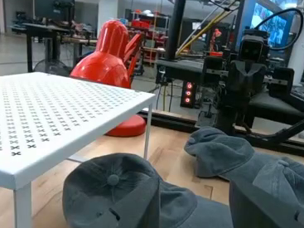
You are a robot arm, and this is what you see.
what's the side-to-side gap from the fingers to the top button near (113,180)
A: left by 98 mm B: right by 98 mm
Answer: A: left by 98 mm
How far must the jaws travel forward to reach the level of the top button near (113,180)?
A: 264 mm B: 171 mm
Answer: A: 264 mm
